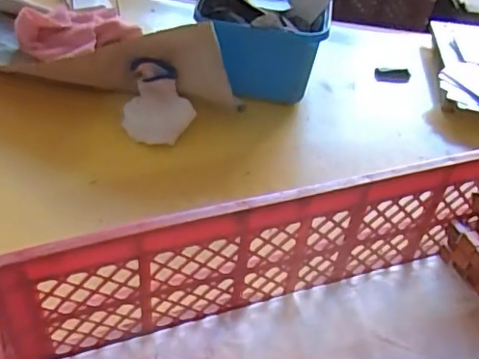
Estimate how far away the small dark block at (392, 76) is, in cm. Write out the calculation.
Opposite edges: (374, 75), (410, 76)
Real size ≈ 7.1 cm
Size in pixels = √((410 − 374)² + (76 − 75)²) = 36 px
Focal length ≈ 550 px
Depth = focal length × real size / size in pixels = 550 × 7.1 / 36 = 108.5 cm
